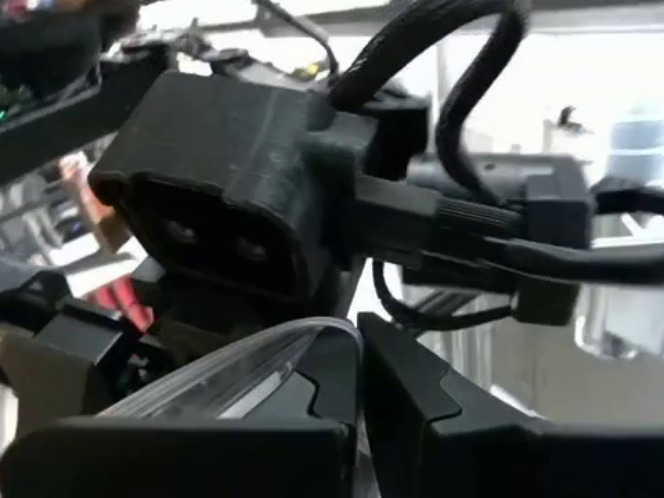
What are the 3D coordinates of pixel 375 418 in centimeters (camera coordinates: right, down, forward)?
(0.8, 3.2, 8.6)

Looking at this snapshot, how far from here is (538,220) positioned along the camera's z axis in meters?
0.140

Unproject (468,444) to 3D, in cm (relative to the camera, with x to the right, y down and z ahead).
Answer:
(1.5, 2.1, 4.9)

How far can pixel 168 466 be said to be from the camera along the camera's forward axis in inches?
1.36

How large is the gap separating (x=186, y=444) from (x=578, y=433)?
0.100 feet

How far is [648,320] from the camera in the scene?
1.595 metres

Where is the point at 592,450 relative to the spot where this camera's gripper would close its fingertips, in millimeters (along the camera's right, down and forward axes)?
(15, -5, -74)

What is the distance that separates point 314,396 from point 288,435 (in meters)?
0.031

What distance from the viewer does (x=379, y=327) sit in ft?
0.309

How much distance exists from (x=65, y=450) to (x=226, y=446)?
0.013m

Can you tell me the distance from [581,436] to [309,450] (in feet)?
0.069

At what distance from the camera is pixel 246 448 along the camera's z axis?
3.4cm

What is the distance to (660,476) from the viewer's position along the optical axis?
0.036 m

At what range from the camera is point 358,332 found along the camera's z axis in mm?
92

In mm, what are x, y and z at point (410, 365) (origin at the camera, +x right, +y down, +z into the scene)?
(13, 20, 76)

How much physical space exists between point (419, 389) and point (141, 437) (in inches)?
1.74

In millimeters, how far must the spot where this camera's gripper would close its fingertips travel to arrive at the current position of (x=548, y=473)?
75

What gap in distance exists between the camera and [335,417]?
0.192ft

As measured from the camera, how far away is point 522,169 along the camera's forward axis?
15.1 centimetres
